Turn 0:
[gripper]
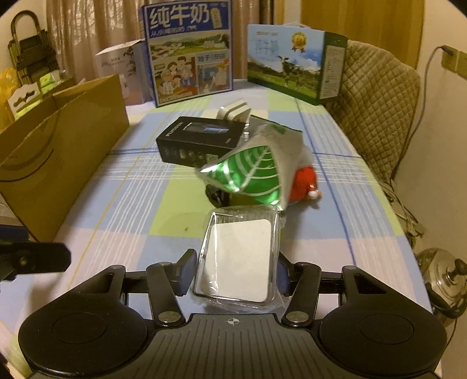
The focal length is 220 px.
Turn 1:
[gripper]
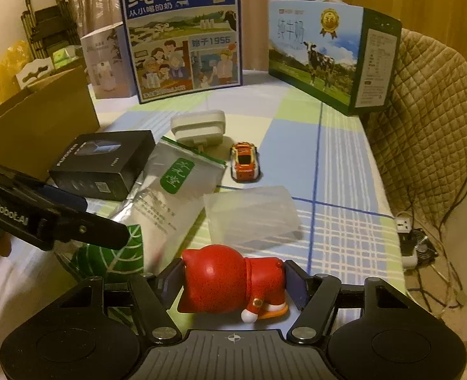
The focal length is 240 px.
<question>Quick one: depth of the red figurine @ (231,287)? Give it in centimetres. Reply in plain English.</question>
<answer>11.5 cm from the camera.</answer>
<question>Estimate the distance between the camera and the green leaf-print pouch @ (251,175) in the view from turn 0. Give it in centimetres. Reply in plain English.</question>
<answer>Looks like 18.1 cm.</answer>
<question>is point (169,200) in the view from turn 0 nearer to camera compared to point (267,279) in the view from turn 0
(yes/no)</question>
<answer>No</answer>
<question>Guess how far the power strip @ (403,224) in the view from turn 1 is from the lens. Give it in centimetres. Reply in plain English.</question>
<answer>I'd say 49.0 cm.</answer>
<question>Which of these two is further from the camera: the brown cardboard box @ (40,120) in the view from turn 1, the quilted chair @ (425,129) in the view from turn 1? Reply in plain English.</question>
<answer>It would be the quilted chair.</answer>
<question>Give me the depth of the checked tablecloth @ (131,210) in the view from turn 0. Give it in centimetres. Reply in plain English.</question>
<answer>Roughly 25.7 cm.</answer>
